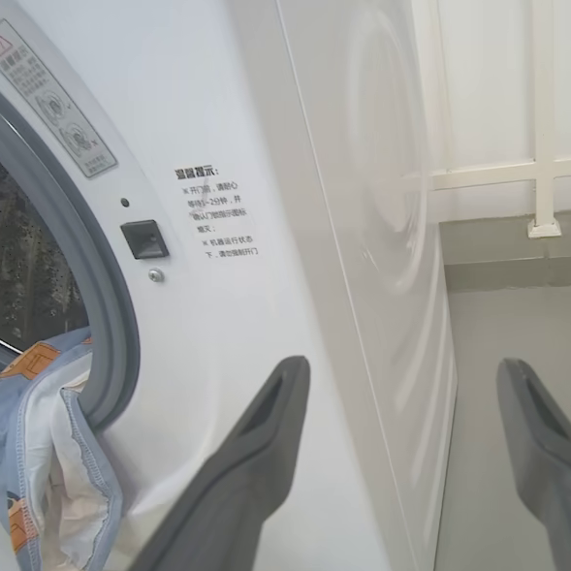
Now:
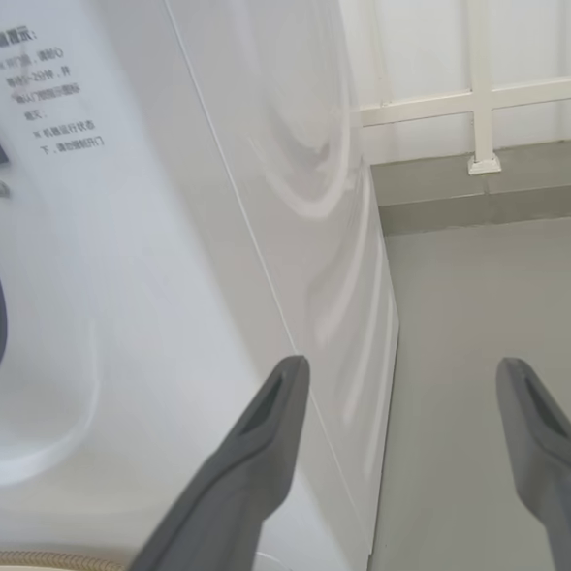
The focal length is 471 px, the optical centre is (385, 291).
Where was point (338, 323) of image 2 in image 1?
[411, 388]
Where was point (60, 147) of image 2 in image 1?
[221, 254]
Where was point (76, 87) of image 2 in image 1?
[243, 211]
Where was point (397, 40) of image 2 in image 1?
[464, 111]
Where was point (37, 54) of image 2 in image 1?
[216, 185]
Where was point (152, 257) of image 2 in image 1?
[280, 341]
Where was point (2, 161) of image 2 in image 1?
[164, 255]
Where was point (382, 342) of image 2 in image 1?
[443, 403]
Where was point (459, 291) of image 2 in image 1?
[516, 353]
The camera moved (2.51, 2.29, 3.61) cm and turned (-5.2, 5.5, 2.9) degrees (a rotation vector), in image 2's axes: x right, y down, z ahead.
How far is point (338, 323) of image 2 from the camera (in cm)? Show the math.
Same point in image 1: (411, 388)
Lens distortion: small
Without the rotation = (411, 388) rotated by (5.2, -5.5, -2.9) degrees = (369, 344)
Shift in x = 369 - 338 = 31 px
Pixels from centre = 369 - 385 = -16 px
Depth = (focal length * move right - pixels from centre * move ahead) / shift = (471 * 2.51 - (-16) * 3.61) / 31 = (1182.21 - (-57.76)) / 31 = 1239.97 / 31 = 40.0 cm
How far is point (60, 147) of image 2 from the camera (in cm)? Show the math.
Same point in image 1: (221, 254)
Lens distortion: too large to triangulate
Depth ~ 18.3 cm
